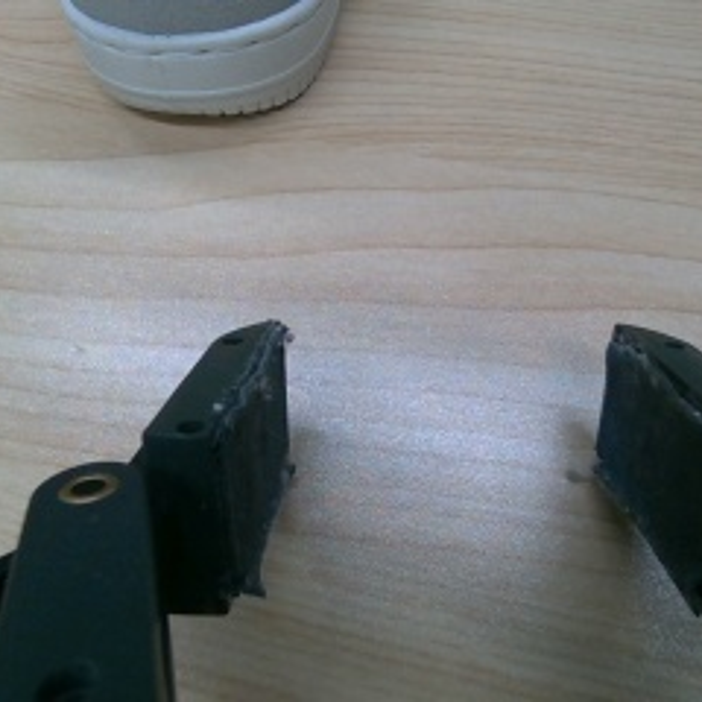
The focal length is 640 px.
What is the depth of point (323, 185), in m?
0.14
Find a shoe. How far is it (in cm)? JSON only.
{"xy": [185, 57], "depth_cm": 12.8}
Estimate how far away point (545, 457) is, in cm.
10.8
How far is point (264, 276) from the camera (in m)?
0.13
